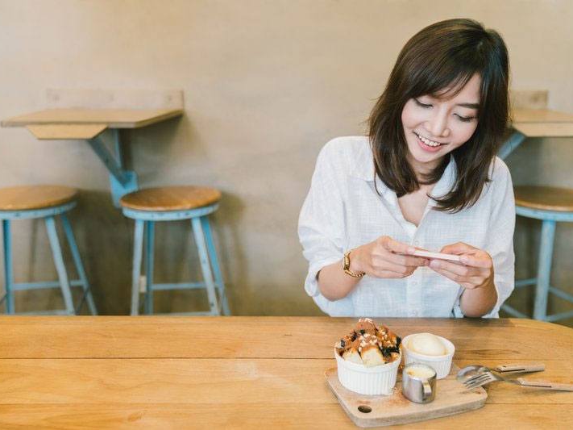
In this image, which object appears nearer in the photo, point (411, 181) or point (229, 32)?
point (411, 181)

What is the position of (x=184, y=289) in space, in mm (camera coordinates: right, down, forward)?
(-606, 440, 3037)

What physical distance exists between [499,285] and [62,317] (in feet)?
3.67

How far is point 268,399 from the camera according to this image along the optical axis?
90 cm

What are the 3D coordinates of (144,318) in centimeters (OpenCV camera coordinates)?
(-34, 25, 123)

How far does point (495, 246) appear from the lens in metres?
1.41

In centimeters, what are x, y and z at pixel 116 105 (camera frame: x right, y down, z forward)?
(-91, -59, 275)

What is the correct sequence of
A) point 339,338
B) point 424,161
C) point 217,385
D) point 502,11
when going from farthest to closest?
point 502,11, point 424,161, point 339,338, point 217,385

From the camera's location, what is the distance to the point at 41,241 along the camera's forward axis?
2955 mm

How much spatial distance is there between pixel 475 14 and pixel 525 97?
0.52 metres

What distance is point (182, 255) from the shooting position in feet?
9.73

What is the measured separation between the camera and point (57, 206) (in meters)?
2.35

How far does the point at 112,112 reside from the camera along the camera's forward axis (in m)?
2.62

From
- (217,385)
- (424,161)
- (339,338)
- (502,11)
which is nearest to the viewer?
(217,385)

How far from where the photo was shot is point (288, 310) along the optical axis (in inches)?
120

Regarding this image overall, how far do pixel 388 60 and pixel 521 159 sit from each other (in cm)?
93

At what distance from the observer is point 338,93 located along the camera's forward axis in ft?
9.01

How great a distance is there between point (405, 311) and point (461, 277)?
1.22 ft

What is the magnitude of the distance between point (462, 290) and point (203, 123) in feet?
5.97

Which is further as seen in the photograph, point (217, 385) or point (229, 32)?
point (229, 32)

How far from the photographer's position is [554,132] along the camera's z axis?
2.21 metres

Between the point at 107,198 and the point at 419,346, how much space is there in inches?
91.6
